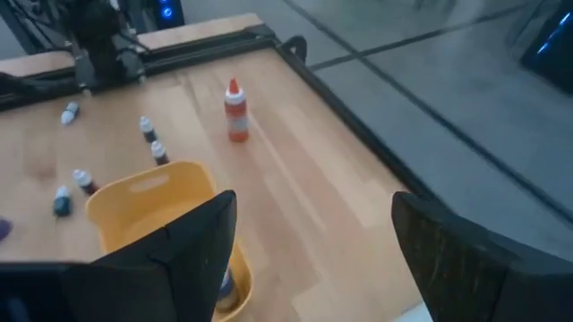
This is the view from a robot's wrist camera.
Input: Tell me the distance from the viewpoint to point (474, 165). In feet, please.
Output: 5.6 feet
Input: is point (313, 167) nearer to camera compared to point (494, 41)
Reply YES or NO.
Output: YES
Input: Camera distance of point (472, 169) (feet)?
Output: 5.5 feet
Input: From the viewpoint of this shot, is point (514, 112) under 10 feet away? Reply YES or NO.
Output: YES
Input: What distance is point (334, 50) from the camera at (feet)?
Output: 8.3 feet
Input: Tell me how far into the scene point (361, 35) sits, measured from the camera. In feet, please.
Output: 8.9 feet
